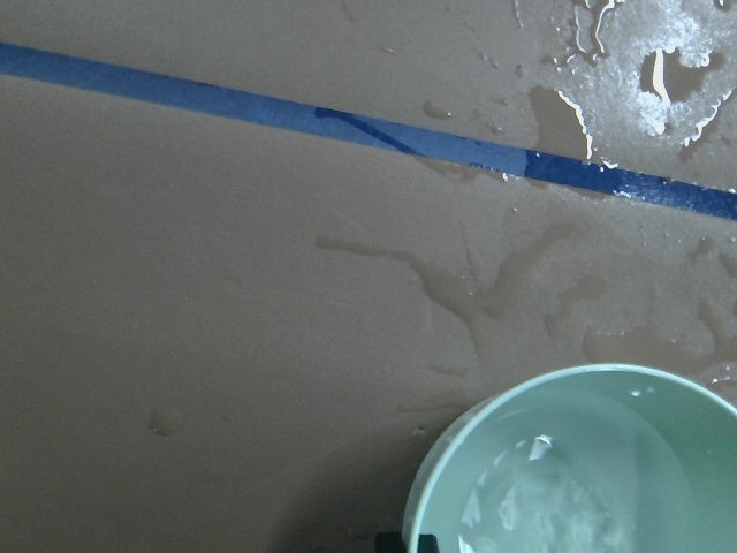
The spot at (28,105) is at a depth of 16.6 centimeters.
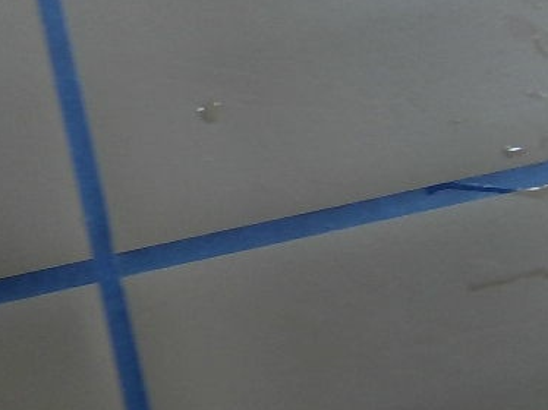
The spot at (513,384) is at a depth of 28.1 centimeters.
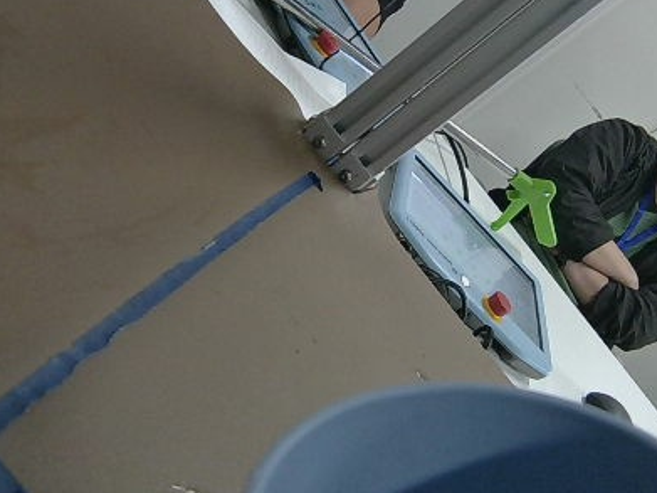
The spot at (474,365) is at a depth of 60.7 centimeters.
